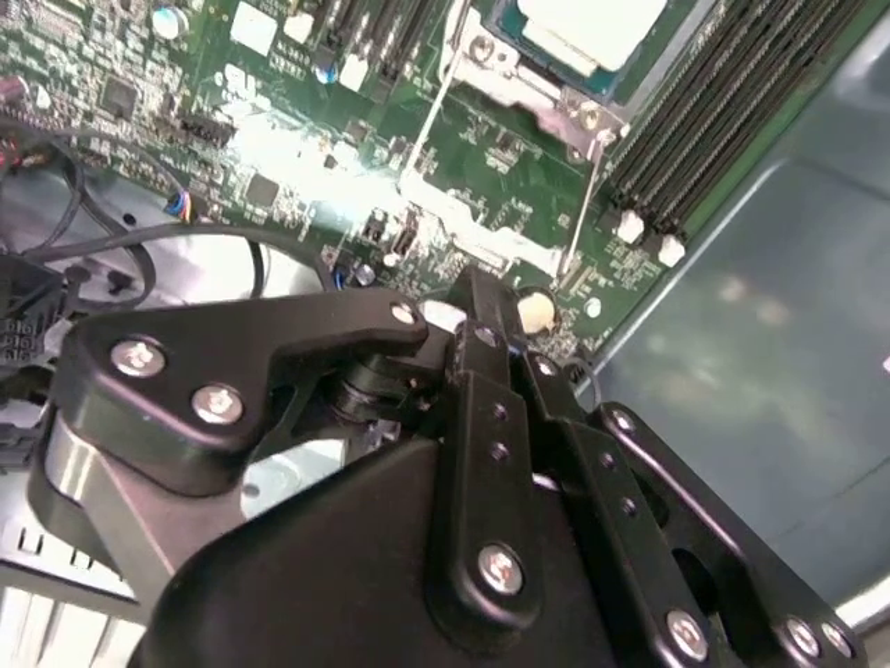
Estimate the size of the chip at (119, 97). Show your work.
Actual size ≈ 1.3 cm
Opposite edges: (114, 115), (124, 82)
Size in the image = √((124 − 114)² + (115 − 82)²) = 34 px
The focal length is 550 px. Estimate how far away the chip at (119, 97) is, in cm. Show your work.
Distance = focal length × actual size / size in the image = 550 × 1.3 / 34 = 21.0 cm
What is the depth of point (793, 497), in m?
0.143
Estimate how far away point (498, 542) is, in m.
0.066
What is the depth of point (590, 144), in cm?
20.3
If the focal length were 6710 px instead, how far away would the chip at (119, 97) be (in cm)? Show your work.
Distance = focal length × actual size / size in the image = 6710 × 1.3 / 34 = 256.6 cm
